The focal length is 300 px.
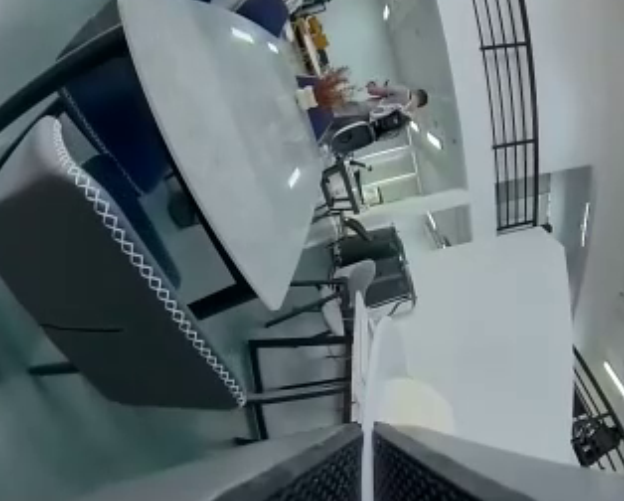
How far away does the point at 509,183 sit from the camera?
13.731 ft

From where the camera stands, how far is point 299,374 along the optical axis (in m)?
2.072

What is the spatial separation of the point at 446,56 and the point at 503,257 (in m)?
3.014

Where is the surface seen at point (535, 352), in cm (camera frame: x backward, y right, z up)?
(-253.2, 235.1, -107.4)

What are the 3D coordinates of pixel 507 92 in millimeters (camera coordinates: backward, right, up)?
(-3548, 2729, 2374)

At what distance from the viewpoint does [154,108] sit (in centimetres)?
36.4

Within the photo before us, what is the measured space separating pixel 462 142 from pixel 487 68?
1.127 m

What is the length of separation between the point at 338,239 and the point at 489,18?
3749 mm

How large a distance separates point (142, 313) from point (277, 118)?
0.822m

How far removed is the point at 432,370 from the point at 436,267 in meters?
1.781

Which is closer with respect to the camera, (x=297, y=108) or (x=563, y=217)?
(x=297, y=108)

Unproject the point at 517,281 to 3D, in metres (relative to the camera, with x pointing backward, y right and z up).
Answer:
(-3.421, 2.734, -0.381)

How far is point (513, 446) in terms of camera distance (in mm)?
1932

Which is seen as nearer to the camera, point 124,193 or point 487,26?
point 124,193

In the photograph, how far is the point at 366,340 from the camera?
129.5 centimetres

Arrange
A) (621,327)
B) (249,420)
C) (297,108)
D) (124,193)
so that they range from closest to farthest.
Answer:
(124,193), (297,108), (249,420), (621,327)

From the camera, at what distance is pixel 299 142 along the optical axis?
109.3 centimetres

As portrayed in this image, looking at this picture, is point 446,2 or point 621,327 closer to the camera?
point 446,2

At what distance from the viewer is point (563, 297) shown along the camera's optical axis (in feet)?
9.627

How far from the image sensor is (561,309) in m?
2.818

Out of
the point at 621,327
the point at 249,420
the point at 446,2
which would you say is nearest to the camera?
the point at 249,420

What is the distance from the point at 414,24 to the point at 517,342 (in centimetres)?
507.4

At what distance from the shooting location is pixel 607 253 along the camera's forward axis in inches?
162.64
